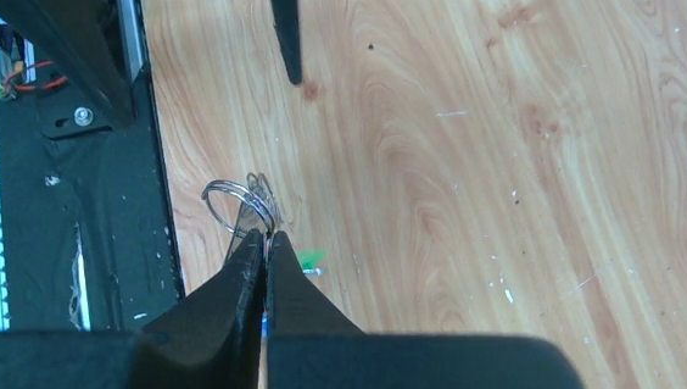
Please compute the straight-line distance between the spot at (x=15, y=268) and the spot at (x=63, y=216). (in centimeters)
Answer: 4.8 centimeters
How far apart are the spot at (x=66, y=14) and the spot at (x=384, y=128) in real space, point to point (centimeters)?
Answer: 26.9 centimeters
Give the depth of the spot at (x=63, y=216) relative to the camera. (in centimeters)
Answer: 35.3 centimeters
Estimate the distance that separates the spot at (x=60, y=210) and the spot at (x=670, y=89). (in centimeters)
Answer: 44.9 centimeters
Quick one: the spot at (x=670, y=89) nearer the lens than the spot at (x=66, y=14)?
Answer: nope
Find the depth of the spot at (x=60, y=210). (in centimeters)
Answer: 35.4 centimeters
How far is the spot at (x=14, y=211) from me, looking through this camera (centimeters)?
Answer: 35.2 centimeters
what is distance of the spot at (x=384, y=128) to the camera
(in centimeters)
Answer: 38.4 centimeters
